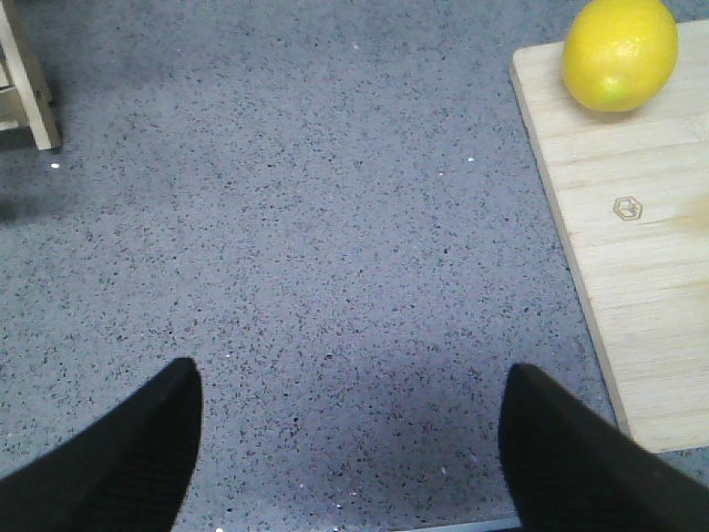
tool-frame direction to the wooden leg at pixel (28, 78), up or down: up
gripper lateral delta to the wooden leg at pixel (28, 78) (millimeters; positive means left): +227
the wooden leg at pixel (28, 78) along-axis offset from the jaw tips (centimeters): 31.2
